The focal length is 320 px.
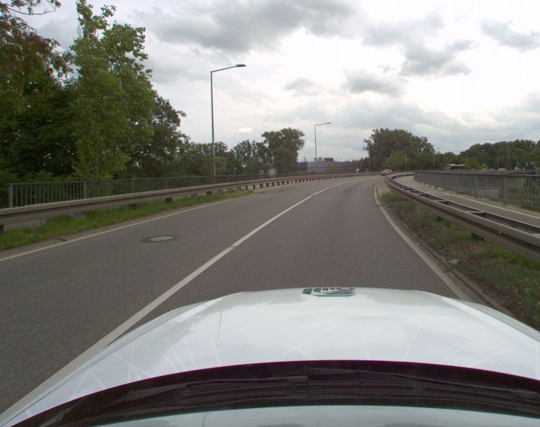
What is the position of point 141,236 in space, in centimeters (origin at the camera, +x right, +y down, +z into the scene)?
(-285, 46, 813)

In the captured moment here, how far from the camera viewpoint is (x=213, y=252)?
637 centimetres

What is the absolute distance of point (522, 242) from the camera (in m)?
3.31

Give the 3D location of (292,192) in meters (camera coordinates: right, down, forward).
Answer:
(1.53, -1.28, 19.78)

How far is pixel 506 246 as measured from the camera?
11.9 feet

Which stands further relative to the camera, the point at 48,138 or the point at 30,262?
the point at 48,138

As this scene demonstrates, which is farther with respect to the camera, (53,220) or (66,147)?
(66,147)

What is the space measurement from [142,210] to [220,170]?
45.0 ft

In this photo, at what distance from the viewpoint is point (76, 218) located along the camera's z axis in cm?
923

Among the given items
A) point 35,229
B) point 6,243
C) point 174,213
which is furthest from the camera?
point 174,213

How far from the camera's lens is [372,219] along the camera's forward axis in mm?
9549

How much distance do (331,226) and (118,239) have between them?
195 inches

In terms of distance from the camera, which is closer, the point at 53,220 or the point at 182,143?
the point at 53,220

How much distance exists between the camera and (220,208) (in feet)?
42.4

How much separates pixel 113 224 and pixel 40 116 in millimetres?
11972

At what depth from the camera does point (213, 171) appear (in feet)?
83.9

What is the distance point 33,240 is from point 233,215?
5023mm

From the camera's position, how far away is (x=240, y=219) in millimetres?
10246

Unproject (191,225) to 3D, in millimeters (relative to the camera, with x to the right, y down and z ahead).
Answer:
(-2057, 283, 9354)

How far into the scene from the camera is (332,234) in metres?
7.51

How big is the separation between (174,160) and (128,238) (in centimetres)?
1927

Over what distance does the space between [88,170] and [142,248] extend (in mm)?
8855

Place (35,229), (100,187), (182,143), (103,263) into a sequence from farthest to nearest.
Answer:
(182,143) → (100,187) → (35,229) → (103,263)
